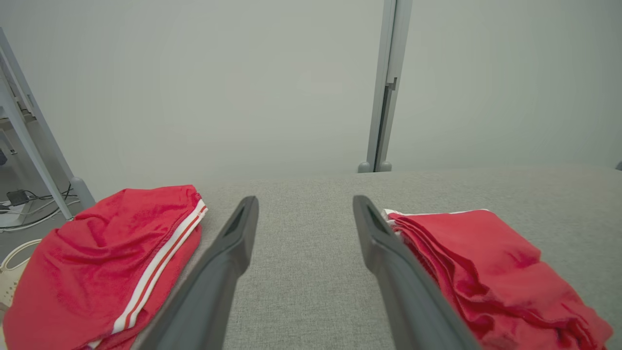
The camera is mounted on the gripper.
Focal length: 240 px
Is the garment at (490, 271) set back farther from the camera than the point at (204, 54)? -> no
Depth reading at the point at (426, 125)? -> approximately 75.8 centimetres
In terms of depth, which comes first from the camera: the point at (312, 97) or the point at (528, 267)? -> the point at (528, 267)
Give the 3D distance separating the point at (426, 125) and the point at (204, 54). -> approximately 68.1 centimetres
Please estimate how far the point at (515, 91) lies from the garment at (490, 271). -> approximately 80.2 centimetres
